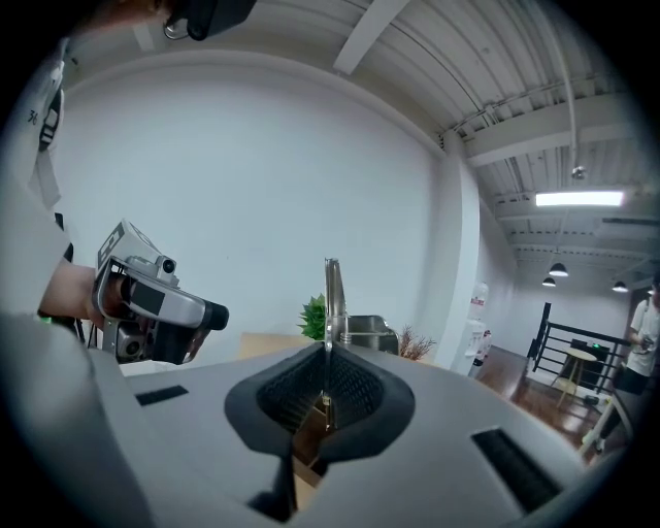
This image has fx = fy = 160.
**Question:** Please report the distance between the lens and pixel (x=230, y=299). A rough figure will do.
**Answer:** 0.73 metres

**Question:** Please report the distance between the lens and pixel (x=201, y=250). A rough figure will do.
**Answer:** 0.66 metres

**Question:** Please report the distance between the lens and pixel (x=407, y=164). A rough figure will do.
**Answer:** 1.16 metres

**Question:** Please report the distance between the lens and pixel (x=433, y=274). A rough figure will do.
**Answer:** 1.32 metres

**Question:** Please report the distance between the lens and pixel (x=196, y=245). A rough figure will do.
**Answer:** 0.65 metres

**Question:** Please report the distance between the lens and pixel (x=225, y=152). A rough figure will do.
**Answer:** 0.65 metres

